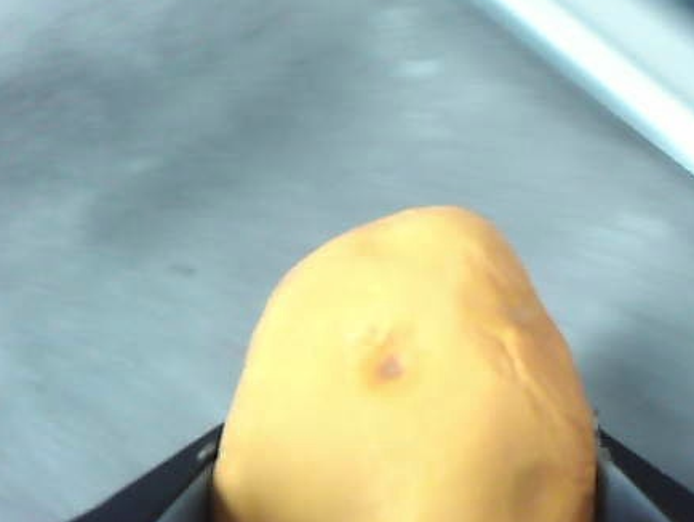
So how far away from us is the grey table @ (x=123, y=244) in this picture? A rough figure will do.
About 317 millimeters.
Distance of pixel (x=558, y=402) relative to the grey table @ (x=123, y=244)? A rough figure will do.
Best guess: 252 millimeters.
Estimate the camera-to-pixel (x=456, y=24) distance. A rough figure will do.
Somewhere near 333 millimeters.
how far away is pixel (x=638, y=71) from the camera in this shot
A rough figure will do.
I'd estimate 265 millimeters.
